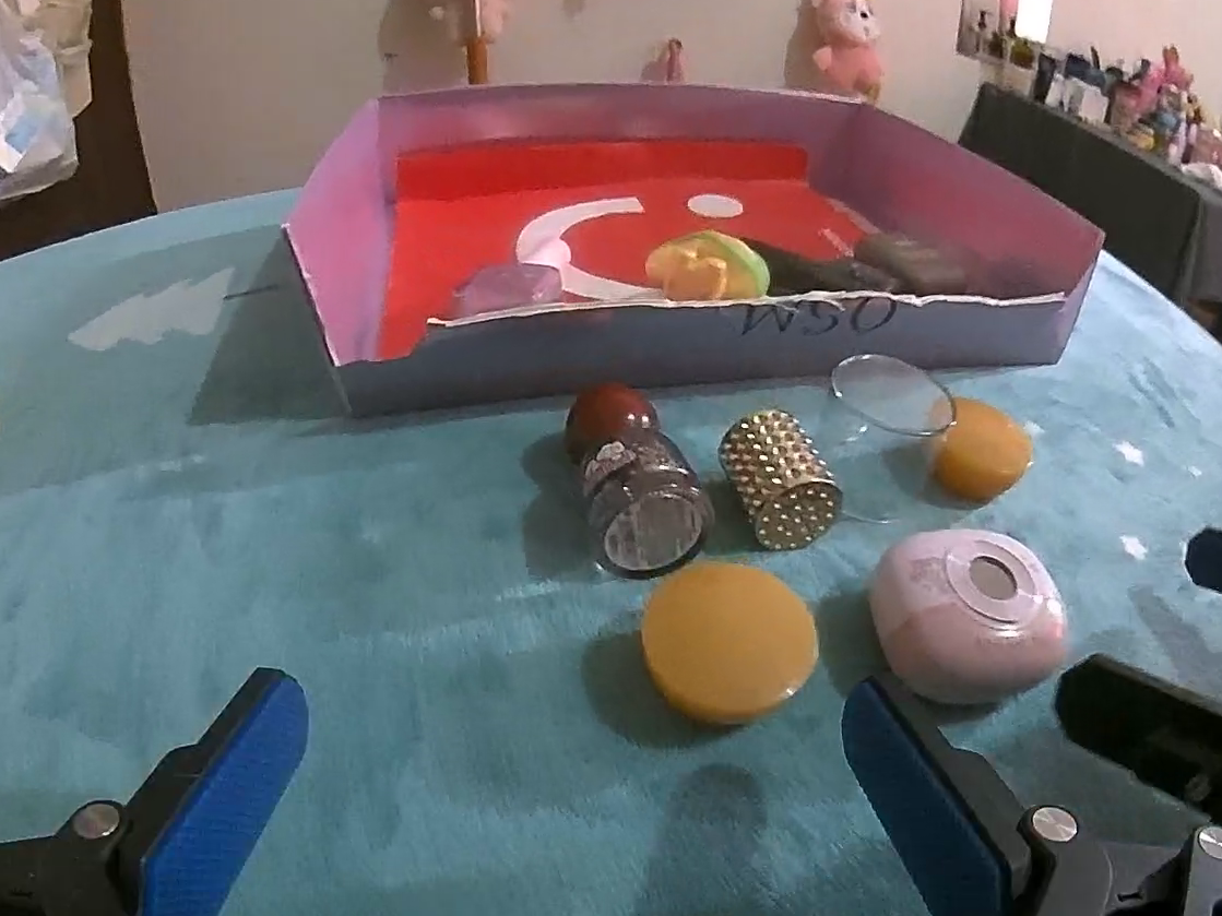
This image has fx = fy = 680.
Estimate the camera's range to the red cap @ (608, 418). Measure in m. Maybe 0.175 metres.
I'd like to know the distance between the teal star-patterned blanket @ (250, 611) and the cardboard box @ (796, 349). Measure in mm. About 187 millimetres.
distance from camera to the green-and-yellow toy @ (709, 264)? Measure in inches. Somewhere near 8.8 inches.
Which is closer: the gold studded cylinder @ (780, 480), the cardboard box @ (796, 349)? The gold studded cylinder, I think.
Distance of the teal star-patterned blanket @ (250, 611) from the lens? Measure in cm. The depth is 15.5 centimetres.
